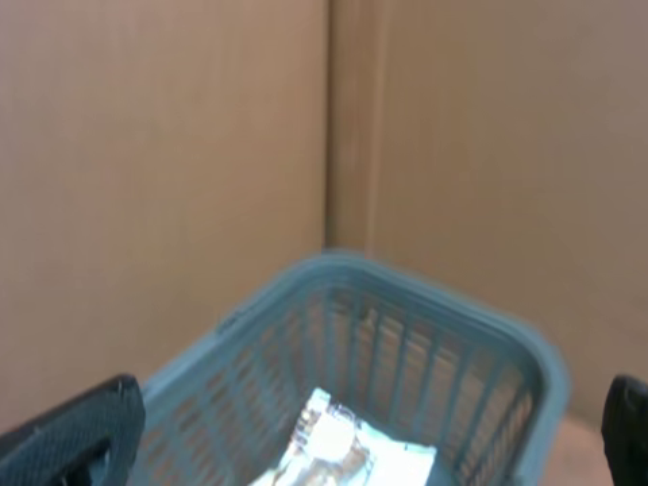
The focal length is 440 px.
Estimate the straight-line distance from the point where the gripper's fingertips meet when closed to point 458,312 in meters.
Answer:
0.36

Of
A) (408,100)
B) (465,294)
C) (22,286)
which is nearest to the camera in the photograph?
(22,286)

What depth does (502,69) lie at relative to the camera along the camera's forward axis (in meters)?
0.50

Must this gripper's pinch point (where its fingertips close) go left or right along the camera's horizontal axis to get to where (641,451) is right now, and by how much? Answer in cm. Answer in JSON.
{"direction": "right", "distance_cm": 5.1}

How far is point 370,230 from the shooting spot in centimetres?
75.6

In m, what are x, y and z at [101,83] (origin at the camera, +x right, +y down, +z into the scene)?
(-0.195, -0.142, 0.406)

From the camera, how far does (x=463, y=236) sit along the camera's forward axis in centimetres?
63.9

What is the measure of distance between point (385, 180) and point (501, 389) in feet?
1.21

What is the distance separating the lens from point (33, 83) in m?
0.36

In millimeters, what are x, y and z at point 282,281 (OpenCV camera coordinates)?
(-42, 41, 472)

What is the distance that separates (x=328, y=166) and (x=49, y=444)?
2.308 ft

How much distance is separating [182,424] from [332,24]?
0.54 metres

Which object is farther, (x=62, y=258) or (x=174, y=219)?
(x=174, y=219)

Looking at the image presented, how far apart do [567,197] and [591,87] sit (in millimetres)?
133

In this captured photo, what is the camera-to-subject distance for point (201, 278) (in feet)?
1.93

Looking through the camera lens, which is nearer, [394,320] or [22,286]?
[22,286]

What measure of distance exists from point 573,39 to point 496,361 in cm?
34.6

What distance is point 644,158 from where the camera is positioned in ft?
1.45

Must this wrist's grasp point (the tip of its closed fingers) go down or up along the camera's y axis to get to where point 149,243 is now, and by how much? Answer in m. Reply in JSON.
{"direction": "up", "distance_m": 0.033}

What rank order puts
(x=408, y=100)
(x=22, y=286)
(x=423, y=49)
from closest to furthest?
(x=22, y=286) < (x=423, y=49) < (x=408, y=100)

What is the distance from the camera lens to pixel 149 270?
51.5cm

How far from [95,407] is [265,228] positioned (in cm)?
58.7

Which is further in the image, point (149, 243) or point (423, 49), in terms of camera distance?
point (423, 49)

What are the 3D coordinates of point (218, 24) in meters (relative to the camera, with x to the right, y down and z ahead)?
(-0.113, -0.234, 0.482)

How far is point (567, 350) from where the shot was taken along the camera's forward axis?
609 mm

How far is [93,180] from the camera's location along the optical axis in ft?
1.41

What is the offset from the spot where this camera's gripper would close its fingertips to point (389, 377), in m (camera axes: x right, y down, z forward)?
(0.073, 0.131, 0.440)
